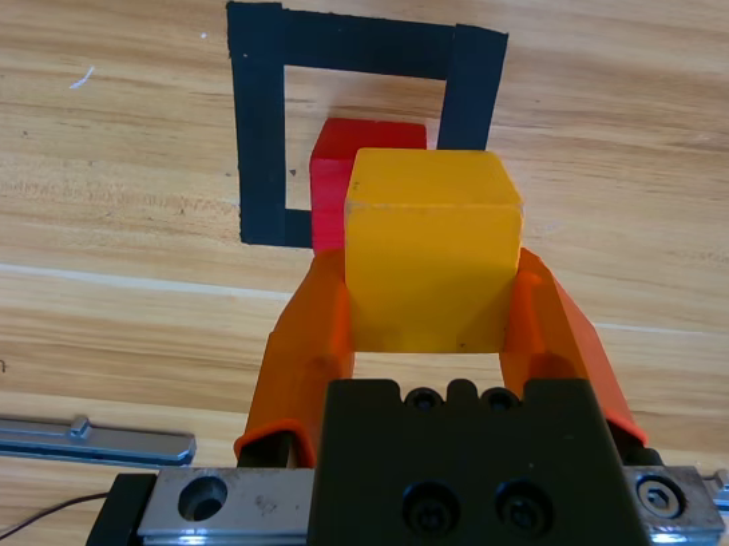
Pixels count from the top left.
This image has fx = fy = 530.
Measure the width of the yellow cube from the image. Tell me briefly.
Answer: The yellow cube measures 4.0 cm across.
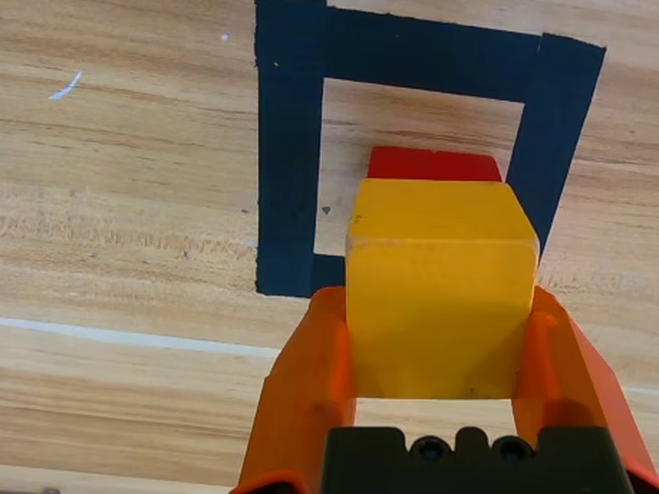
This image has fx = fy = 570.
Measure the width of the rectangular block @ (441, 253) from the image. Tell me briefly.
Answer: The rectangular block @ (441, 253) measures 4.0 cm across.
